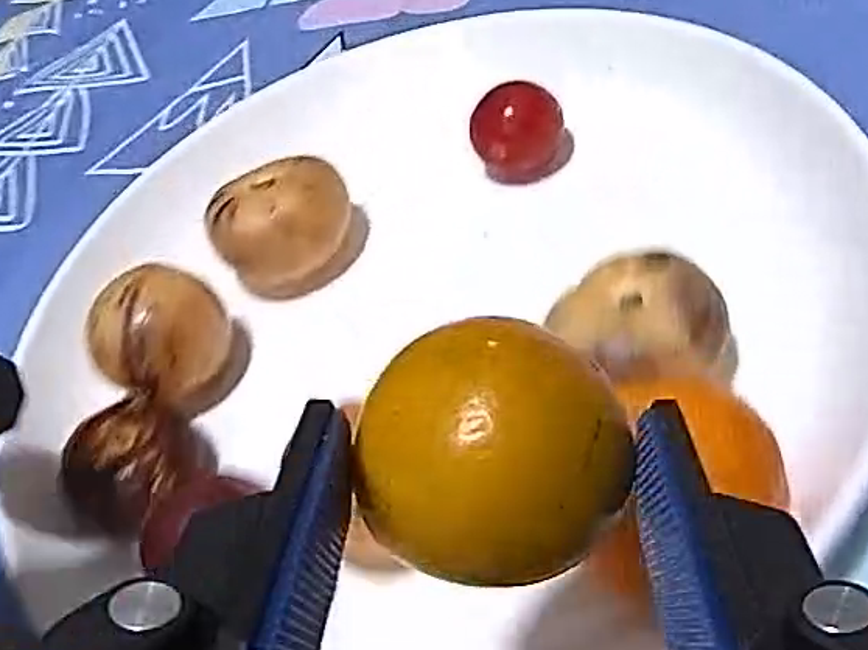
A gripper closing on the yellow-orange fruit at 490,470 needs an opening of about 35 mm.
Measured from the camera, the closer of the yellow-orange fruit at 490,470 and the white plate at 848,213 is the yellow-orange fruit.
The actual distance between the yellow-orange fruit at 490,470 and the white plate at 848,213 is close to 156 mm.
